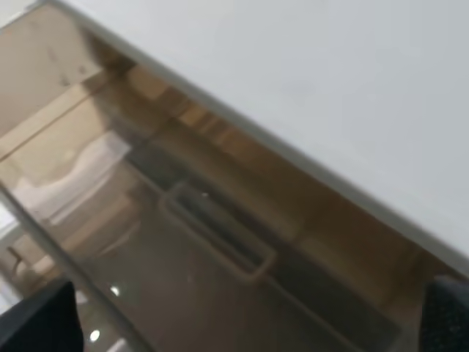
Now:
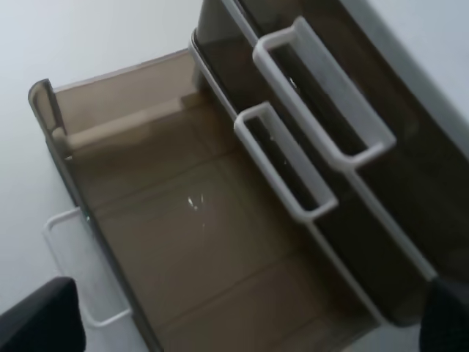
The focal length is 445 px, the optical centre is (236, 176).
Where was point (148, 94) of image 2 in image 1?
[98, 202]
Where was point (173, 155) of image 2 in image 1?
[138, 248]
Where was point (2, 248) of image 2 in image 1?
out of view
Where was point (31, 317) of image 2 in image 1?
on the gripper
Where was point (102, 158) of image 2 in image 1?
[73, 275]
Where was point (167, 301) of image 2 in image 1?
out of view
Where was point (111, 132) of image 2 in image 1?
[75, 248]
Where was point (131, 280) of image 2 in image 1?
out of view
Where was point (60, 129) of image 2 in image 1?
[25, 263]
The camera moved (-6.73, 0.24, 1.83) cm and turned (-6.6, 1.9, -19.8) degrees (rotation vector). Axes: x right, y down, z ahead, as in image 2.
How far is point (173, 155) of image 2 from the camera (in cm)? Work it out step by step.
Match in image 1: (138, 248)
Lens distortion: small
Without the rotation = (138, 248) rotated by (6.6, -1.9, 19.8) degrees = (114, 158)
Parallax in x = 114 − 173 = -59 px
Pixels from centre = 114 − 236 = -122 px
Depth = (focal length × move right − pixels from centre × move ahead) / parallax = (445 × (-6.73) − (-122) × 1.83) / (-59) = (-2994.85 − (-223.26)) / (-59) = -2771.59 / (-59) = 47.0 cm
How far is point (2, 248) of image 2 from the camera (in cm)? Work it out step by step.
Match in image 1: out of view, so can't triangulate
Depth ≈ 41.1 cm
